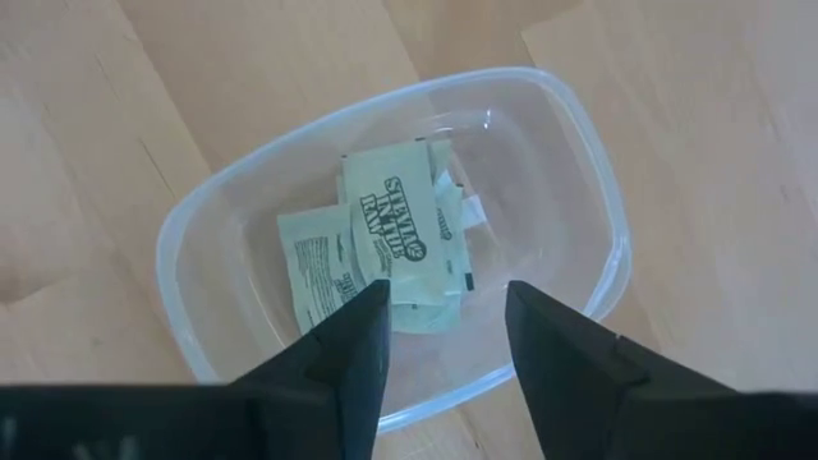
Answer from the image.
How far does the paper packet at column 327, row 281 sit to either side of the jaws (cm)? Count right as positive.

-4.2

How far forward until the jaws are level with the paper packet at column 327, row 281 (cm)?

4.9

